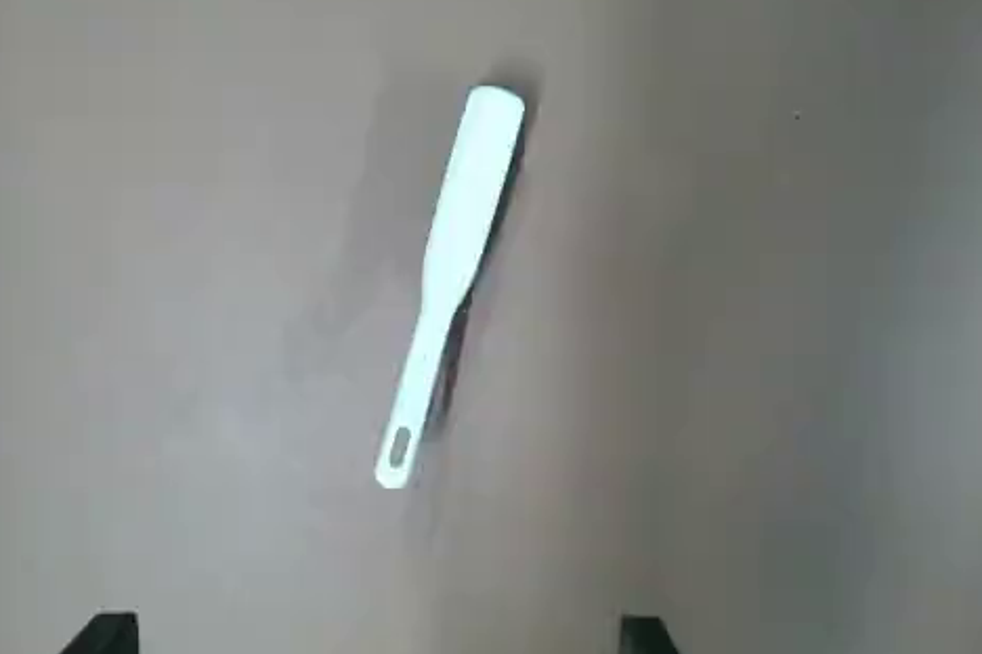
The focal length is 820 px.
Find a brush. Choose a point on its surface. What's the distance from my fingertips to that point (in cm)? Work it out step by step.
Where the fingertips would meet: at (384, 629), depth ≈ 15.6 cm
Brush: at (450, 281), depth ≈ 56.4 cm
Forward = object depth − fingertip depth = 56.4 − 15.6 = 40.8 cm
Right of the fingertips ≈ 2.4 cm
Down from the fingertips ≈ -10.9 cm
Straight-line distance = √(forward² + right² + down²) = √(40.8² + 2.4² + (-10.9)²) = 42.3 cm
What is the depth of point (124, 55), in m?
0.584
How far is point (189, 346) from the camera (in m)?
0.618
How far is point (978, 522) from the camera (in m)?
0.621
